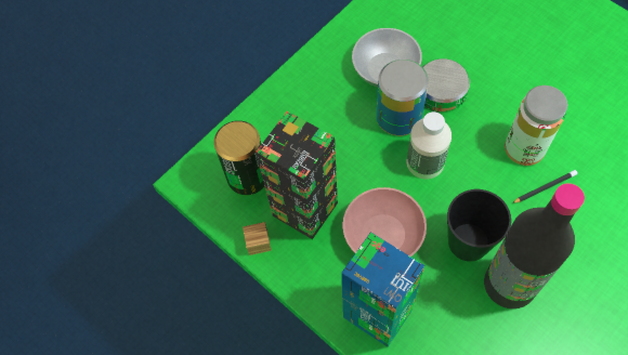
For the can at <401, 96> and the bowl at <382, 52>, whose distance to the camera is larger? Seen from the camera, of the can at <401, 96> and the bowl at <382, 52> the further one is the bowl.
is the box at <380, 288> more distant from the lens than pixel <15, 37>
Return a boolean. false
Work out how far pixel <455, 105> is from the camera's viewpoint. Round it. From the lens, pixel <455, 105> is about 44 inches away.
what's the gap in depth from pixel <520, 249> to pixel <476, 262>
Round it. How much farther pixel <476, 262> is than pixel <520, 249> from the camera: 8 inches.
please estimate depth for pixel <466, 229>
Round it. Along the camera's viewing axis, pixel <466, 229> is 41 inches out.
